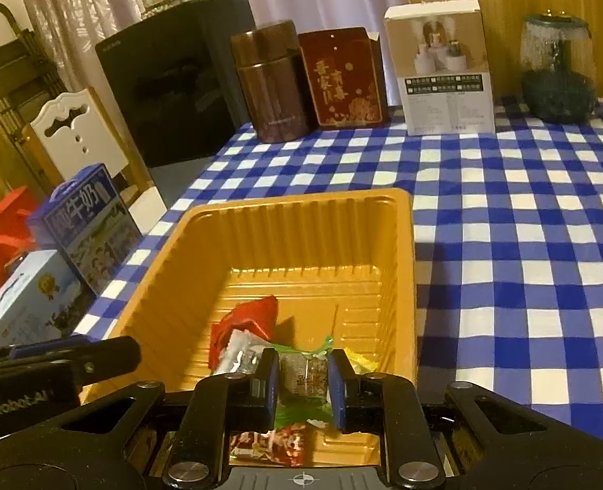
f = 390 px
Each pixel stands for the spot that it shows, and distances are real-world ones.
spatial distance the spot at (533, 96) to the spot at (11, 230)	127.0 cm
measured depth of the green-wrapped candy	12.6 cm
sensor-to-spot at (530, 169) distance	40.9 cm
